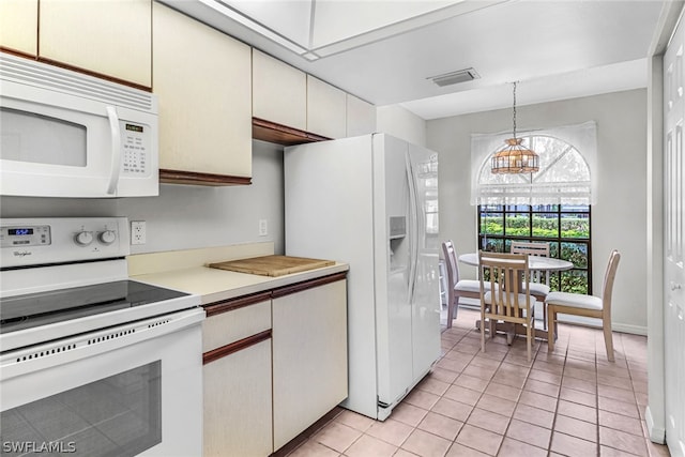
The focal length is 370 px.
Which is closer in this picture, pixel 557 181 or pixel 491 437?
pixel 491 437

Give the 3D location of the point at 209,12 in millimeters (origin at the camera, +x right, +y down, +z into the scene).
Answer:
(-614, -997, 1686)

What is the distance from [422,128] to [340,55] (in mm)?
3161

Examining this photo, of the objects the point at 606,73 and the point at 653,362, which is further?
the point at 606,73

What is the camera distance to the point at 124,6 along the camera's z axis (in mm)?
1469

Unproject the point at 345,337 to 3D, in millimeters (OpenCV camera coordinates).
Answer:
(17, 679, 2273)

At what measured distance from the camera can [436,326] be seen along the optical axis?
2.90 metres

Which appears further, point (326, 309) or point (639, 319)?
point (639, 319)

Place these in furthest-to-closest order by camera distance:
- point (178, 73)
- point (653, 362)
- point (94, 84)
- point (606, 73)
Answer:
point (606, 73)
point (653, 362)
point (178, 73)
point (94, 84)

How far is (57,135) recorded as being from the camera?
128 cm

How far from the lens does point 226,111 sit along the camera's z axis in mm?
1854

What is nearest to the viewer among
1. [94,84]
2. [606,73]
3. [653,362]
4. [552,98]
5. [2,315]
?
[2,315]

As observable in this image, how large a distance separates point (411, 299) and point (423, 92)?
5.22ft

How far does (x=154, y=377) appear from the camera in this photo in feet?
4.19

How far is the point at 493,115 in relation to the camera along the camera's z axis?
4.63 metres

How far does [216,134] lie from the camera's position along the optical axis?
1813mm

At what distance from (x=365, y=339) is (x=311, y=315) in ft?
1.46

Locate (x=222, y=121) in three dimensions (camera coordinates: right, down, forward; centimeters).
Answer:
(-60, -54, 184)

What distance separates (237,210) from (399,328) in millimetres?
1281

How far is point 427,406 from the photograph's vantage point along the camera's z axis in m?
2.39

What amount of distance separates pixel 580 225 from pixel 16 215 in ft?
16.3

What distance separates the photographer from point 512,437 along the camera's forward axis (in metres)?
2.06

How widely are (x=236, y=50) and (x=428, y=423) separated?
2.37m
